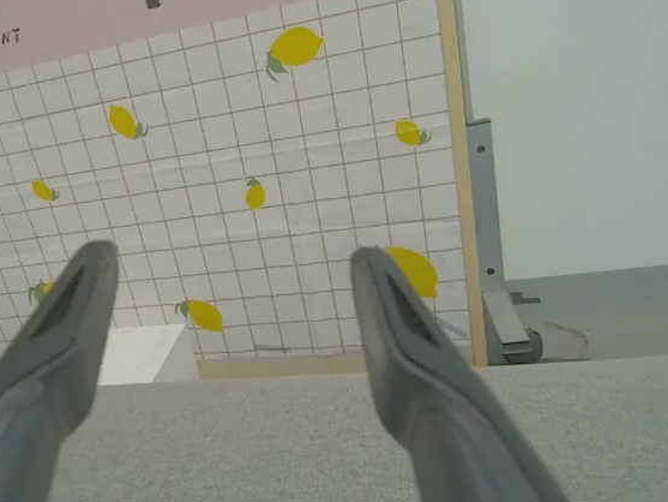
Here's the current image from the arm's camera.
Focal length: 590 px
[request] What's the depth to the spot at pixel 317,401? A rough figure will do. Use a full sentence.
[reply] The distance between the camera and the spot at pixel 317,401 comes out to 43 cm.
[request] Where along the depth axis is the spot at pixel 528,213, counting from the camera? A rough figure will do. Use a full sentence.
[reply] The picture puts the spot at pixel 528,213 at a depth of 106 cm.
[request] Is it the case that the spot at pixel 94,156 lies farther from the camera than the spot at pixel 306,498? Answer yes or no.
[reply] yes
[request] What's nearer the camera in this picture, the spot at pixel 546,425 or the spot at pixel 19,380? Use a full sentence.
[reply] From the camera's viewpoint, the closer of the spot at pixel 546,425 and the spot at pixel 19,380 is the spot at pixel 19,380.
[request] How far away from the viewer does the spot at pixel 547,15 sit? A rough figure will do. Use a full sentence.
[reply] The spot at pixel 547,15 sits 93 cm from the camera.
